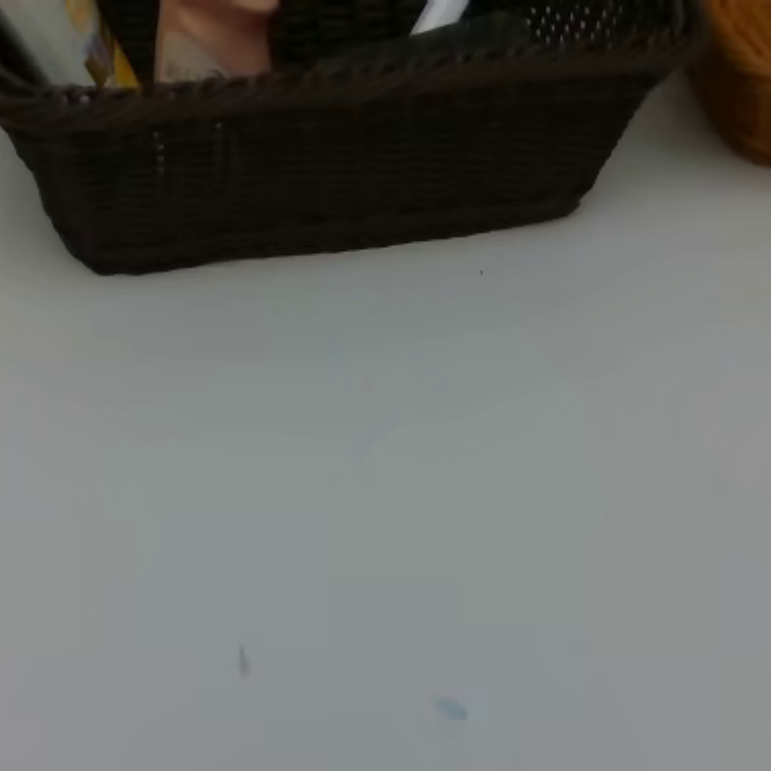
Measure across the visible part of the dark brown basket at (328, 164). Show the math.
Real size ≈ 20.0 cm
Edges: (9, 138), (620, 138)
Size in the image = 620 − 9 = 611 px
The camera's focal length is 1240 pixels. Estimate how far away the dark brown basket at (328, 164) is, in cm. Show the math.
Depth = focal length × real size ÷ size in the image = 1240 × 20.0 ÷ 611 = 40.6 cm
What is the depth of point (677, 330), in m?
0.432
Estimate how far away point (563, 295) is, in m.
0.441
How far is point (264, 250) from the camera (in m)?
0.434
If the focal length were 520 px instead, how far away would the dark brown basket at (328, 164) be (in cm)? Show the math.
Depth = focal length × real size ÷ size in the image = 520 × 20.0 ÷ 611 = 17.0 cm
